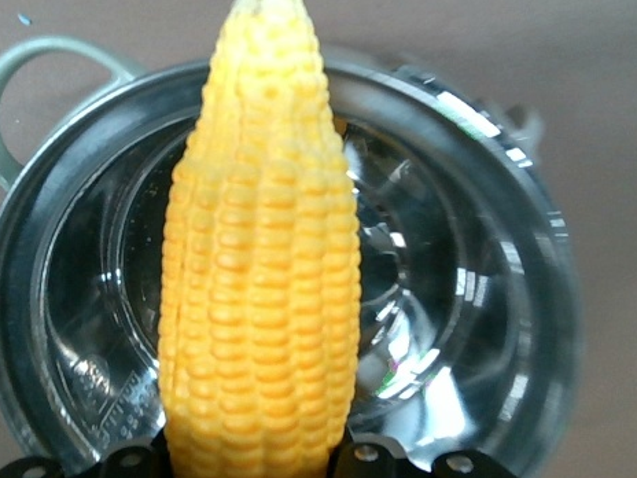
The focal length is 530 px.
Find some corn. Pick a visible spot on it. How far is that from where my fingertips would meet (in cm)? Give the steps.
Where the fingertips would meet: pixel (262, 407), depth ≈ 16.4 cm
Corn: pixel (260, 280), depth ≈ 10.7 cm
Ahead = object depth - fingertip depth = 10.7 - 16.4 = -5.7 cm
Right of the fingertips ≈ 0.3 cm
Down from the fingertips ≈ -4.6 cm
Total distance = sqrt(ahead^2 + right^2 + down^2) = sqrt((-5.7)^2 + 0.3^2 + (-4.6)^2) = 7.3 cm
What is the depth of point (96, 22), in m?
0.305
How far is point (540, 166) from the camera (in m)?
0.313
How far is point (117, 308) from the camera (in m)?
0.288
